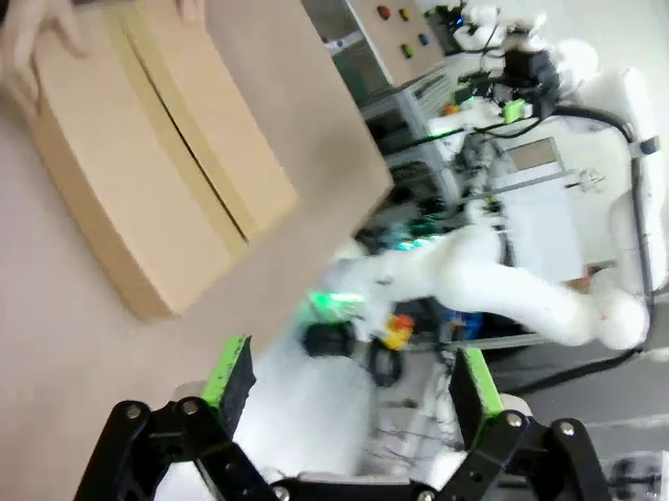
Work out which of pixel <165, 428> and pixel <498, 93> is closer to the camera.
Pixel <165, 428>
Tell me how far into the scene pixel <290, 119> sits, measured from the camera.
About 70.7 cm
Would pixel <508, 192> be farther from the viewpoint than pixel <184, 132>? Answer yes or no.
Yes
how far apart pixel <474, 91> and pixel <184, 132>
About 40.0 cm
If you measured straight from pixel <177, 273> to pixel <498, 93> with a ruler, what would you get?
About 48.4 cm
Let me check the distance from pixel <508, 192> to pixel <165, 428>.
About 192.9 cm
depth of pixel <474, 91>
About 49.3 cm
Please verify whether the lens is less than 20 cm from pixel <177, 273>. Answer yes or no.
No
